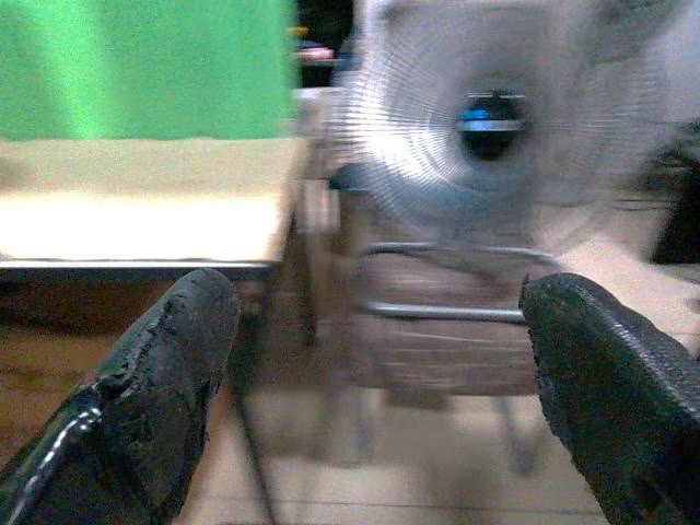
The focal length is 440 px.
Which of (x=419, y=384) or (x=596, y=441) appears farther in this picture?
(x=419, y=384)

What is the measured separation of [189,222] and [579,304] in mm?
385

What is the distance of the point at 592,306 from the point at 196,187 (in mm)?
470

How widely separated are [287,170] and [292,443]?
0.622 metres

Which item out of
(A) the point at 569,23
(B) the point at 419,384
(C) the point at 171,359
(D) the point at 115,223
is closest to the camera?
(C) the point at 171,359

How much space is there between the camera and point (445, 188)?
641 mm

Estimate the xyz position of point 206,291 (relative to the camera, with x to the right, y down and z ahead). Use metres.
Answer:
(-0.027, 0.007, 0.085)

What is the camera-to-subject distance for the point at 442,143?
0.612 metres

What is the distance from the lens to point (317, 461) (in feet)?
2.858

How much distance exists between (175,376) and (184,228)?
356mm

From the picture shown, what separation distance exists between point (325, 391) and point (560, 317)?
3.254 ft

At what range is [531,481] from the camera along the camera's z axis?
81.1 centimetres

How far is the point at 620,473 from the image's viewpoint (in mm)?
68

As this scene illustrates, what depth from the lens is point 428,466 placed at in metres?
0.845

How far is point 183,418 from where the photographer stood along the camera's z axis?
0.236ft

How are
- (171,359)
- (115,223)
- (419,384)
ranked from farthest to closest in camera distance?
(419,384), (115,223), (171,359)

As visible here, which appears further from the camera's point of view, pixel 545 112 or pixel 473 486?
pixel 473 486

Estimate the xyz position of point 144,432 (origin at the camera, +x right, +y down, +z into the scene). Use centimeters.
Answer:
(-3.0, 2.5, 6.4)

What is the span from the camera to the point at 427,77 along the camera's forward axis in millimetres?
580

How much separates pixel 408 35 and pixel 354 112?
0.385ft

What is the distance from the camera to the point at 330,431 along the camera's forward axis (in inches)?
36.46

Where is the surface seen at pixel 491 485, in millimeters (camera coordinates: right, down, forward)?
(260, 418, 811)

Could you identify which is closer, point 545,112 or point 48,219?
point 48,219
